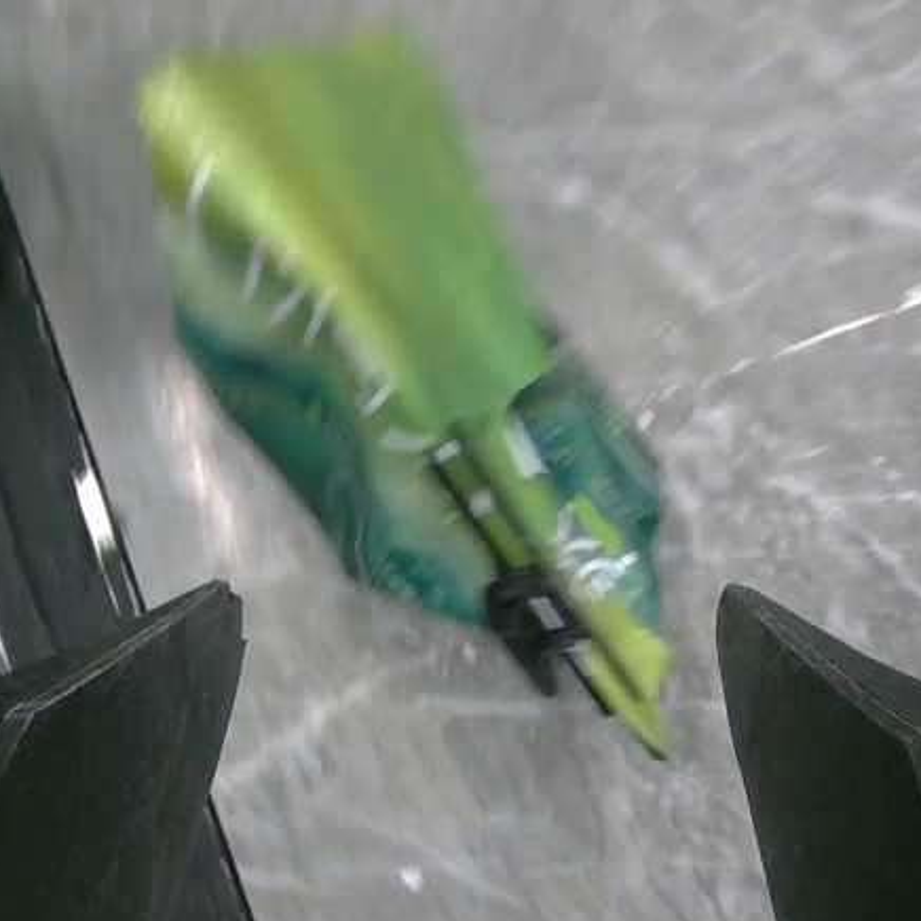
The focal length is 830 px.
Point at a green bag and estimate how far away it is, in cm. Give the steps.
Position in the image: (355, 315)
Edges: (225, 60), (563, 657)
Apparent size = sqrt((563 - 225)^2 + (657 - 60)^2) = 686 px
Real size: about 18.1 cm
Distance from the camera = focal length * real size / apparent size = 830 * 18.1 / 686 = 21.9 cm
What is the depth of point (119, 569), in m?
0.385
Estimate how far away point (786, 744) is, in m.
0.112
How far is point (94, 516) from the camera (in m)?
0.386
